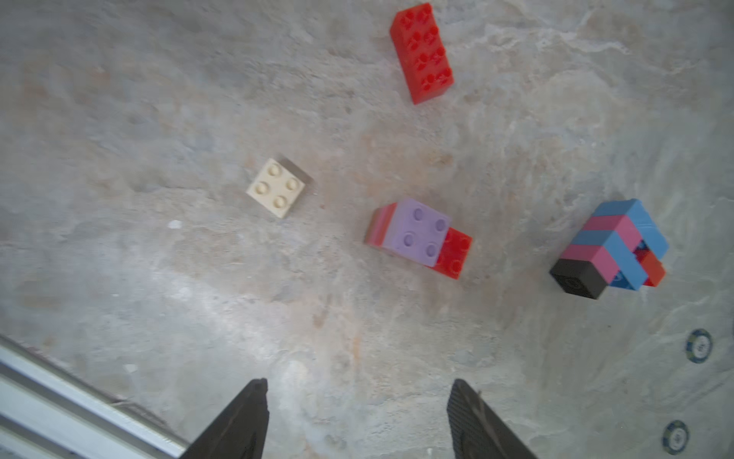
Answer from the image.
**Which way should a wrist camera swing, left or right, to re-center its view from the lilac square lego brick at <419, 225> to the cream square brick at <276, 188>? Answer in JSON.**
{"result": "left"}

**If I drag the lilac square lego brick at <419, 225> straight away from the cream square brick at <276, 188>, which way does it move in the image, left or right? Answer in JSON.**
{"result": "right"}

